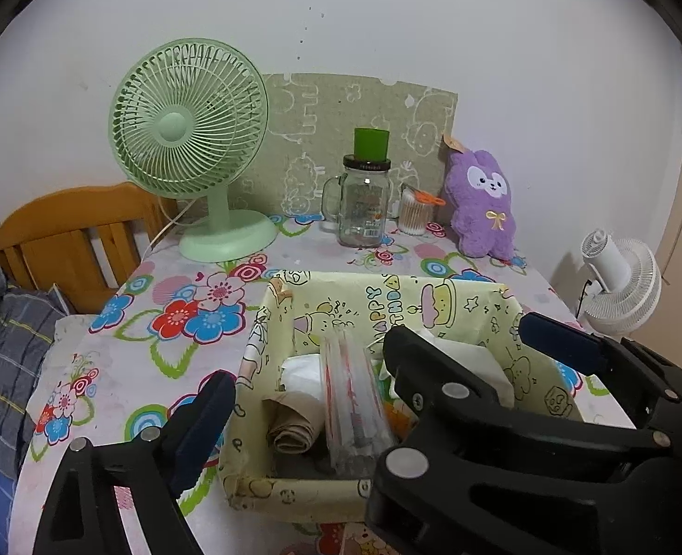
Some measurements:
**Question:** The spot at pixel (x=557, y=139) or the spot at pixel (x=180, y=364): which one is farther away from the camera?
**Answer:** The spot at pixel (x=557, y=139) is further away.

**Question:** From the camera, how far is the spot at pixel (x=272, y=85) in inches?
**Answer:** It's roughly 16.4 inches from the lens.

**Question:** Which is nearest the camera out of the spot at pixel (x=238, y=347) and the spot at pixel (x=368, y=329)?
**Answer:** I'd say the spot at pixel (x=368, y=329).

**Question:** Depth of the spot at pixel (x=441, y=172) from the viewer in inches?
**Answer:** I'd say 20.6 inches.

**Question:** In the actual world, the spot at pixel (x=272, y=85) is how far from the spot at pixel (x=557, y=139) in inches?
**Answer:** Best guess: 24.5 inches.

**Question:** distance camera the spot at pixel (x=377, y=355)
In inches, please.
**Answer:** 9.3 inches or so.

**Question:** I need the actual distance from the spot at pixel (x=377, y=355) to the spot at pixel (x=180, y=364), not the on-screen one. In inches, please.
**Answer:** About 7.5 inches apart.

